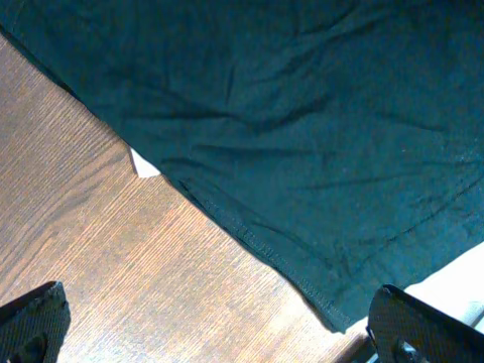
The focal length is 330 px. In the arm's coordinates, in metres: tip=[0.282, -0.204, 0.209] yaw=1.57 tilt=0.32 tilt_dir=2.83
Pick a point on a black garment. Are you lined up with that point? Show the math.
Black garment: pixel (335, 117)
Where the gripper would land: (197, 189)
Offset right in the image: about 0.129 m
Offset up in the image: about 0.068 m
Image right, in the arm's axes = (cos(yaw), sin(yaw)) = (cos(1.57), sin(1.57)) = (0.001, 1.000)
Image up, in the arm's axes = (-sin(yaw), cos(yaw)) = (-1.000, 0.001)
Move = offset right * image right + offset up * image up = 0.129 * (0.001, 1.000) + 0.068 * (-1.000, 0.001) = (-0.068, 0.129) m
Target = tip + move = (0.282, -0.204) + (-0.068, 0.129) = (0.214, -0.075) m
Length of the move = sqrt((-0.068)^2 + 0.129^2) = 0.146 m
Lined up (within 0.02 m)? 0.146 >= 0.02, so no
